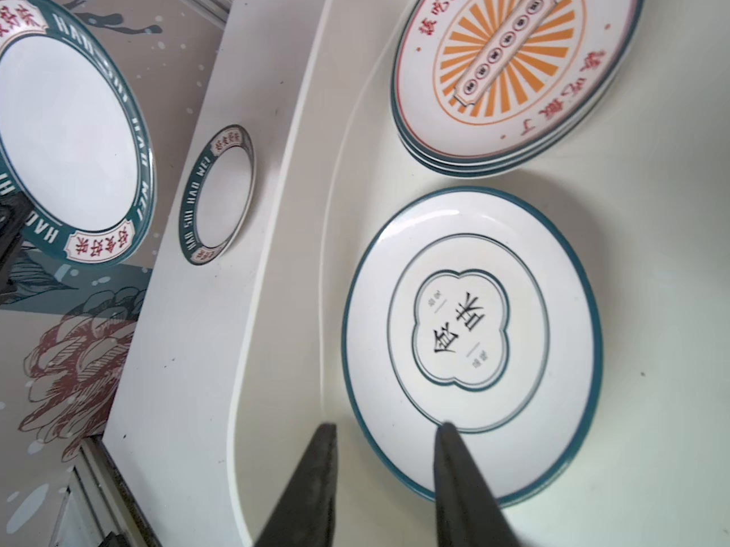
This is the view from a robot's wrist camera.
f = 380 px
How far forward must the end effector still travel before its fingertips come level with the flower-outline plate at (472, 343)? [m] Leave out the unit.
0.120
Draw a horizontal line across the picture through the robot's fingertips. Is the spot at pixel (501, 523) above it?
no
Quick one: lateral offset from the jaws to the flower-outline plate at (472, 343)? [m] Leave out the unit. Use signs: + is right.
0.057
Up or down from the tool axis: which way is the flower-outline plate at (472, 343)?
down
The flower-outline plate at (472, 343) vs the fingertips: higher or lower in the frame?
higher
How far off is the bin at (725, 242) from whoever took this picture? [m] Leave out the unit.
0.186
